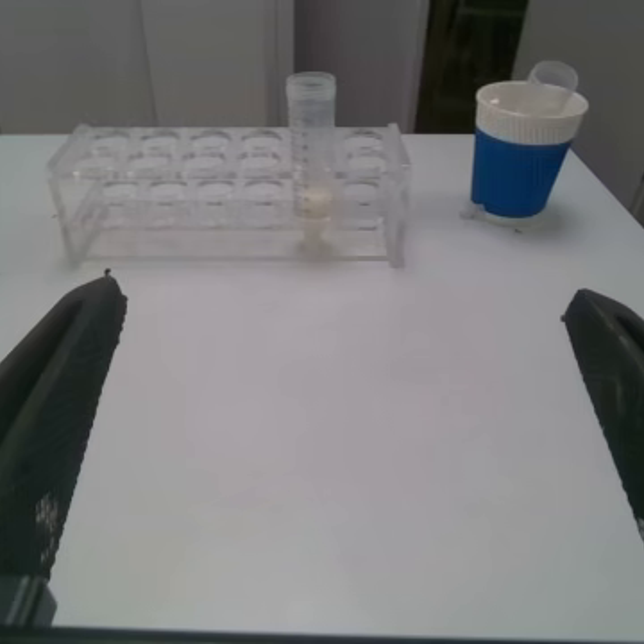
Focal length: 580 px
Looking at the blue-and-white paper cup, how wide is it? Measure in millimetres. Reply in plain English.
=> Looks like 63 millimeters.
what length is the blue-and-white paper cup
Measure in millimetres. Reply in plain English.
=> It's 103 millimeters long.
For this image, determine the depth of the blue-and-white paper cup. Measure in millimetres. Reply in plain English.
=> I'd estimate 408 millimeters.
